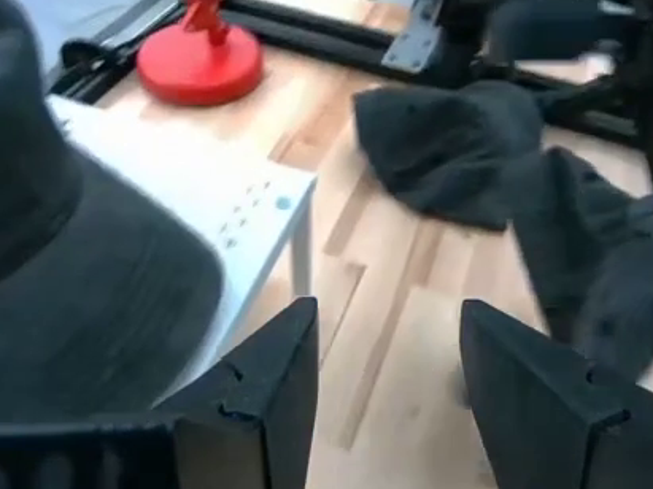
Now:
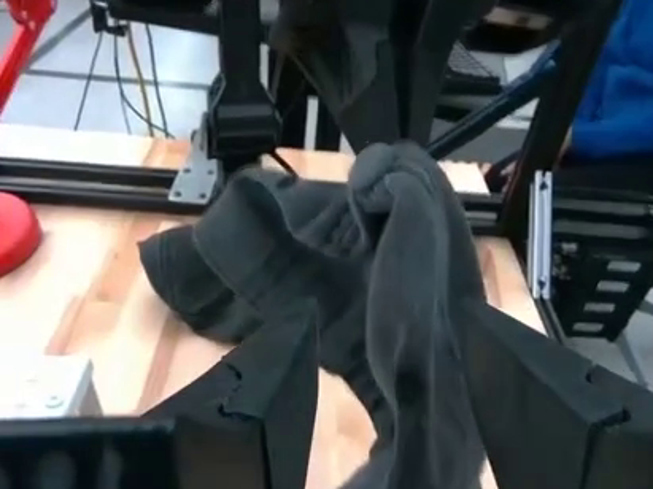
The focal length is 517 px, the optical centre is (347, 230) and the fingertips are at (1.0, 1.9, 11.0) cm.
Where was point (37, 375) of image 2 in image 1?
[271, 179]
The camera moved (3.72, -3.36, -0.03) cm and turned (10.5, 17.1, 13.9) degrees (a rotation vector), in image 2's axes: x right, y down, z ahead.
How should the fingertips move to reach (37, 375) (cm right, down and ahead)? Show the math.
Match in image 1: (271, 179)
Lens distortion: small
Without the rotation = (271, 179) rotated by (-10.5, -17.1, -13.9) degrees = (102, 315)
Shift in x = 102 - 37 = 65 px
Pixels from centre = 102 - 347 = -245 px
Depth = (focal length * move right - pixels from centre * move ahead) / shift = (517 * 3.72 - (-245) * (-0.03)) / 65 = (1923.24 - 7.35) / 65 = 1915.89 / 65 = 29.5 cm
Right of the camera: about -18.0 cm
Down from the camera: about 8.3 cm
Offset = (right, down, depth) - fingertips = (-18.0, 8.3, 29.5) - (1.0, 1.9, 11.0) = (-19.0, 6.4, 18.5) cm
Would the fingertips close on that exact spot? no
